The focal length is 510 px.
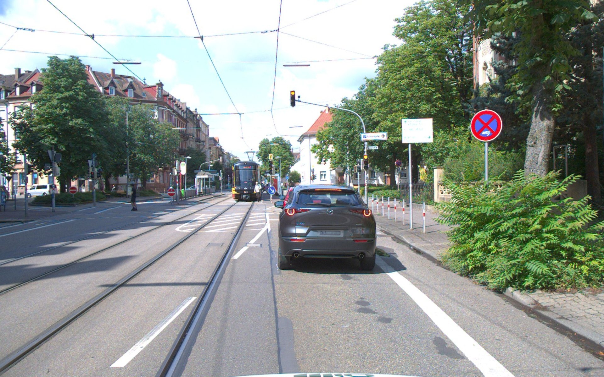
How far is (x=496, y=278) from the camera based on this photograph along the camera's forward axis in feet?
26.5

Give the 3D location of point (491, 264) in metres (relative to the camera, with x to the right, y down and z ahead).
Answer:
(2.81, 1.15, 7.75)

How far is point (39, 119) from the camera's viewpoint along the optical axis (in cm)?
4631

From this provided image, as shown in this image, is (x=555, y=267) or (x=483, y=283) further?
(x=483, y=283)

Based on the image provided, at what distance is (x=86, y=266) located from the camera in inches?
388

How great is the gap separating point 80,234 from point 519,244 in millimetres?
14516

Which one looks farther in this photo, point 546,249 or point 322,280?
point 322,280

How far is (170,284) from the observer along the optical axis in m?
7.82

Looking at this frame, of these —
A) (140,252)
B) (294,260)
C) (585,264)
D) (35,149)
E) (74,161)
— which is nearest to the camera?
(585,264)

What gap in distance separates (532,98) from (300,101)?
2038cm

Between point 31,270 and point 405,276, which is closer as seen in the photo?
point 405,276

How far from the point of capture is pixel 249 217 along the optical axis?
2338cm

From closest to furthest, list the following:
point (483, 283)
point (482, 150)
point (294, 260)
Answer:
1. point (483, 283)
2. point (294, 260)
3. point (482, 150)

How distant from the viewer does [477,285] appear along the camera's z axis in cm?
813

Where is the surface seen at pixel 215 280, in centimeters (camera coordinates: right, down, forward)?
(-150, 148, 827)

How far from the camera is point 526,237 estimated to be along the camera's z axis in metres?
7.72

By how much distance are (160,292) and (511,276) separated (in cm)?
512

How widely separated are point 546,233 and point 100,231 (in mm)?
15234

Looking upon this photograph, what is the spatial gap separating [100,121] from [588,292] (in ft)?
164

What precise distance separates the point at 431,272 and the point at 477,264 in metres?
0.95

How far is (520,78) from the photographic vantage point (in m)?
9.10

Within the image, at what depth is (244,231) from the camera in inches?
652

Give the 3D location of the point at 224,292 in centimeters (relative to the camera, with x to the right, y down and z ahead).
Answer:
(-117, 144, 722)
